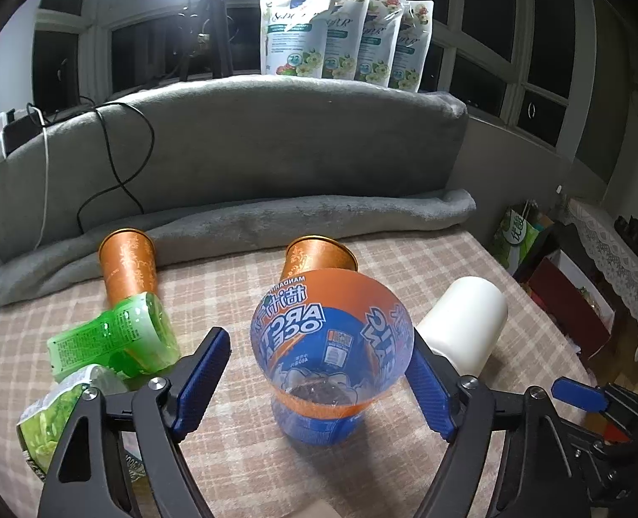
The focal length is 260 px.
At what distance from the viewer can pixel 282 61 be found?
1.004 feet

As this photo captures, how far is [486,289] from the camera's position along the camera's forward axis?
0.194 m

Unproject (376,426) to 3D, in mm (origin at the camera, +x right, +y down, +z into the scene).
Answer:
(45, 130, 169)

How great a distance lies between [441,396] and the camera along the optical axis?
0.070 meters

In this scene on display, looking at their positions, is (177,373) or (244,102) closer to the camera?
(177,373)

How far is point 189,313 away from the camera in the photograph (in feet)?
0.762

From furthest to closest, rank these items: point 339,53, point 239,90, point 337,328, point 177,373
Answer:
point 339,53 > point 239,90 > point 337,328 > point 177,373

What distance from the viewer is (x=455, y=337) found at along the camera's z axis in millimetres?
160

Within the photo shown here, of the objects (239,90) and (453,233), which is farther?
(453,233)

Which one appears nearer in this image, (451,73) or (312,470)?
(312,470)

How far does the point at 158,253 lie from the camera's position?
25.8 centimetres

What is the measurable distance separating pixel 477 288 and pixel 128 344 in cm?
28.4

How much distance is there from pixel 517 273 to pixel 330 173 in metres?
0.579

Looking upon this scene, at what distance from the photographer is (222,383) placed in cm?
18.6

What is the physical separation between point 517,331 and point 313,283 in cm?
28.9

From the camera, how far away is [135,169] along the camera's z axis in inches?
8.99

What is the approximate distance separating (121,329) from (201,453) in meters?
0.109

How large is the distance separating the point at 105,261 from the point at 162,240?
0.073 m

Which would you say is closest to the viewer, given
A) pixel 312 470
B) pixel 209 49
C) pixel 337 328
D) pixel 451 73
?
pixel 337 328

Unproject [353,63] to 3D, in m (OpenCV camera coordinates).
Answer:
(0.059, -0.328, 0.342)

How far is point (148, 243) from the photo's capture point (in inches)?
9.42

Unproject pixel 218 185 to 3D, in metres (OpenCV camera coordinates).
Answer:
(-0.121, -0.089, 0.288)
